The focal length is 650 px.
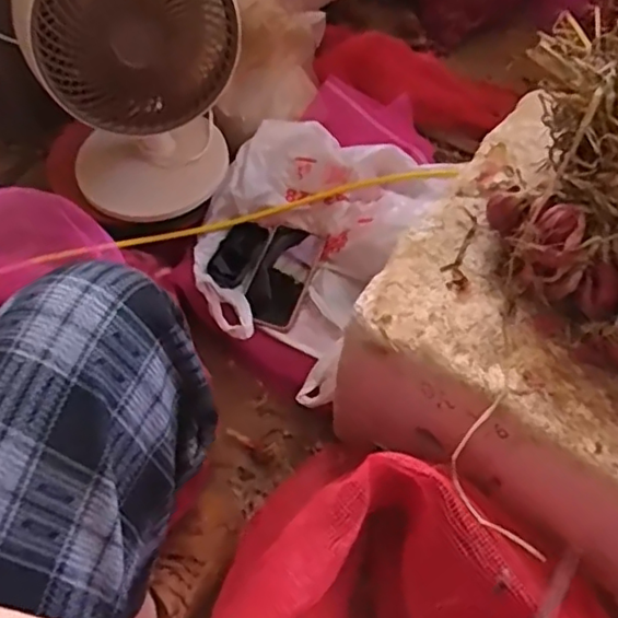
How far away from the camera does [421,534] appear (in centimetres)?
56.4

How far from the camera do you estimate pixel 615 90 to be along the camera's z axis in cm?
49.9

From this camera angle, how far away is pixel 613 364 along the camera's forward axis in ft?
1.766

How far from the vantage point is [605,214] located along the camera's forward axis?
51.5cm

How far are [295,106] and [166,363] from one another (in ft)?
2.254

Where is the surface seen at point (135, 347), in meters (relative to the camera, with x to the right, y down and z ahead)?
(-0.113, 0.025, 0.426)

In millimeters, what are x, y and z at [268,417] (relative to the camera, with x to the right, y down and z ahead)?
(-53, 142, 860)

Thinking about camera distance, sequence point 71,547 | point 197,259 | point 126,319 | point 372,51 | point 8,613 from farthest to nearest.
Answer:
1. point 372,51
2. point 197,259
3. point 126,319
4. point 71,547
5. point 8,613

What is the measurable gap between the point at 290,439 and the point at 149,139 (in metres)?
0.455

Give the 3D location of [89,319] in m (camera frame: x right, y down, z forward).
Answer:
(-0.140, 0.007, 0.418)

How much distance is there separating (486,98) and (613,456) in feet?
2.834

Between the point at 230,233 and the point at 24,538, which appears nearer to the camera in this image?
the point at 24,538

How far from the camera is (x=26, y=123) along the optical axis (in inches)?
46.79

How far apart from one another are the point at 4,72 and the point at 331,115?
2.266ft

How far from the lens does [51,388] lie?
0.394 metres

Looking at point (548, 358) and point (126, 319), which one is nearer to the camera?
point (126, 319)

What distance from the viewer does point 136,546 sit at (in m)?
0.438

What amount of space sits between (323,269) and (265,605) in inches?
19.58

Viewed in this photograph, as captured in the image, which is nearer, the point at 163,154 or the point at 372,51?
the point at 163,154

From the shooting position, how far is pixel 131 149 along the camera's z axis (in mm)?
924

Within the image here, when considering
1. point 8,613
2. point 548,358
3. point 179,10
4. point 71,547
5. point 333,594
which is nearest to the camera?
point 8,613

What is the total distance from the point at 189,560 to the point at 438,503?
309 mm

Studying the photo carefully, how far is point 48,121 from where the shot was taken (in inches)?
46.13
